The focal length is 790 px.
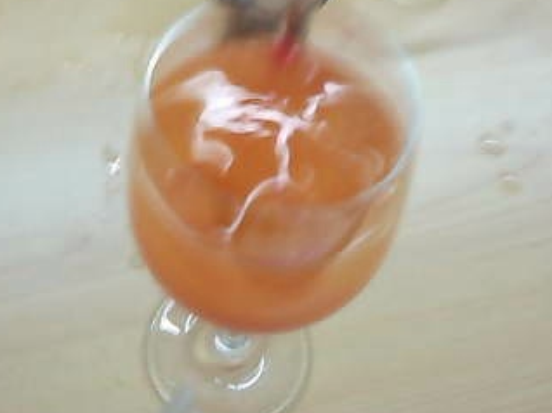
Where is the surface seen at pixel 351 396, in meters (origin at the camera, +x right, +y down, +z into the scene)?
(0.032, 0.083, 0.354)

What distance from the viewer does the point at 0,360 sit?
34.2 centimetres

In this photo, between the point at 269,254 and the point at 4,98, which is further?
the point at 4,98

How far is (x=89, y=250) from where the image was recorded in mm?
372

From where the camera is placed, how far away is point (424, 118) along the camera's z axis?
1.413 ft

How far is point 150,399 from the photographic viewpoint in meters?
0.34

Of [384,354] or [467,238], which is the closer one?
[384,354]

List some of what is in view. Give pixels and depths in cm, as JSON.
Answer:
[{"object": "goblet", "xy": [271, 188], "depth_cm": 19.4}]

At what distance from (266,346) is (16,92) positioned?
0.19 metres

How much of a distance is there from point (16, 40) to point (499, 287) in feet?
0.93

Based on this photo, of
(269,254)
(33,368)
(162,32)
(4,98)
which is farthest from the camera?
(162,32)

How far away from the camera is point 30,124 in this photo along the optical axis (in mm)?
402

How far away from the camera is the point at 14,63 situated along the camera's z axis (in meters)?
0.42

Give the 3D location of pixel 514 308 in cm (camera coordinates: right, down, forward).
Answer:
(11.0, 4.7, 38.3)

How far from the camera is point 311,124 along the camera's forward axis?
0.20 m

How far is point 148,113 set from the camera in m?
0.20

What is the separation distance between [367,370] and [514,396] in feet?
0.21

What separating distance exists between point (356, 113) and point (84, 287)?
19.9 cm
